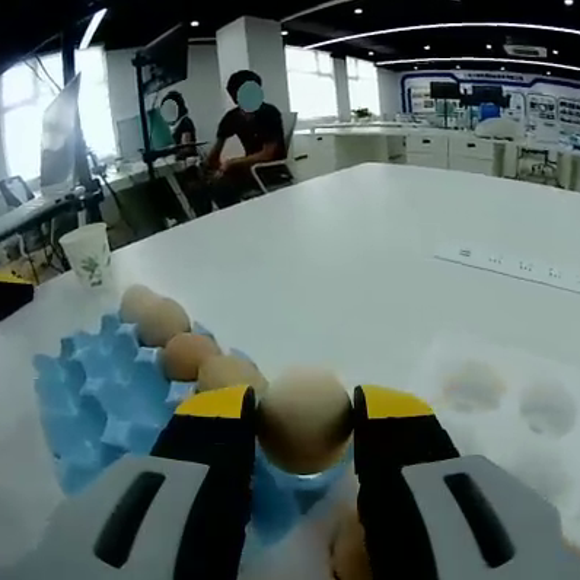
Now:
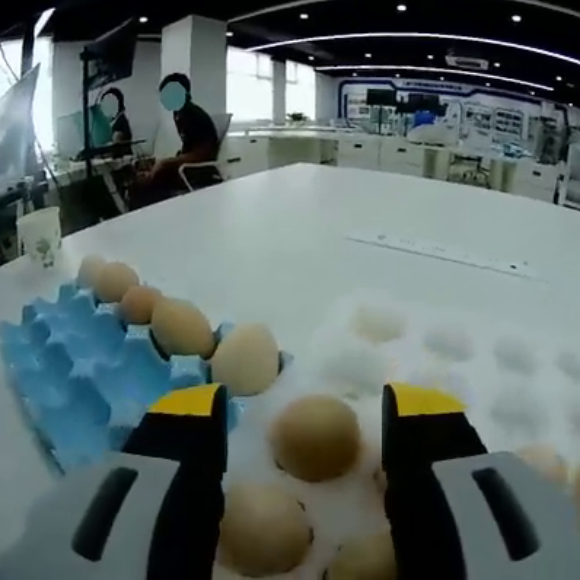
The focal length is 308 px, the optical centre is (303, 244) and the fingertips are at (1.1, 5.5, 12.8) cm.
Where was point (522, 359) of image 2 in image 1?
out of view
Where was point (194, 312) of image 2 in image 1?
[245, 362]
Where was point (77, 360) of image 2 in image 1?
[112, 419]
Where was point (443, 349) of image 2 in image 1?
[539, 411]
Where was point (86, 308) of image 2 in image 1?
[128, 348]
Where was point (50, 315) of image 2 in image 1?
[90, 351]
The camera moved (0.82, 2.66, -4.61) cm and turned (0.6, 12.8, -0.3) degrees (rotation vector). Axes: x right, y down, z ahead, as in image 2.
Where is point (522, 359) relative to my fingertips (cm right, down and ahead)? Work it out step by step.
Same point in image 1: out of view, so can't triangulate
Depth by eye: about 16.2 cm
Right of the camera: about 15.0 cm
Down from the camera: about 7.9 cm
Offset = (right, down, depth) - fingertips = (15.0, 7.9, 16.2) - (1.1, 5.5, 12.8) = (13.9, 2.4, 3.4) cm
Would closing now pinch that exact spot? no
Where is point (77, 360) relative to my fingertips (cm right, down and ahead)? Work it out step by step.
Same point in image 1: (112, 419)
Lens distortion: too large to triangulate
Depth by eye: about 14.4 cm
Right of the camera: about -14.1 cm
Down from the camera: about 7.2 cm
Offset = (right, down, depth) - fingertips = (-14.1, 7.2, 14.4) - (1.1, 5.5, 12.8) = (-15.2, 1.7, 1.6) cm
Would closing now pinch that exact spot? no
